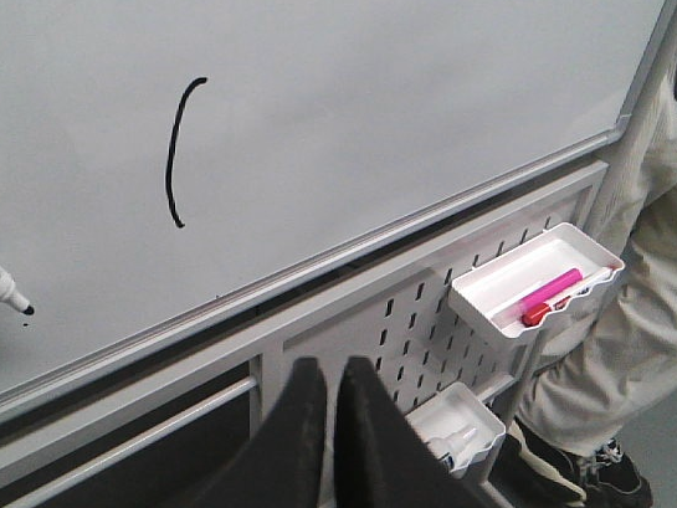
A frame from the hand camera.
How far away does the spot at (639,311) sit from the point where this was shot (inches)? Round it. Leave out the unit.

35

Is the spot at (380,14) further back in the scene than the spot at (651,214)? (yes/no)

No

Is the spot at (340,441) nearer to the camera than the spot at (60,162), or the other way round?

spot at (340,441)

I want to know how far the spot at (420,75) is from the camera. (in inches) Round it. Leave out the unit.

16

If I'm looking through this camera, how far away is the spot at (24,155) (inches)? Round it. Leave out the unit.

11

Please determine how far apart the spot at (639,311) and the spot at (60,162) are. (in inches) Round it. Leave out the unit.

33

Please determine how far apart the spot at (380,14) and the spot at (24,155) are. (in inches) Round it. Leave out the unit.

8

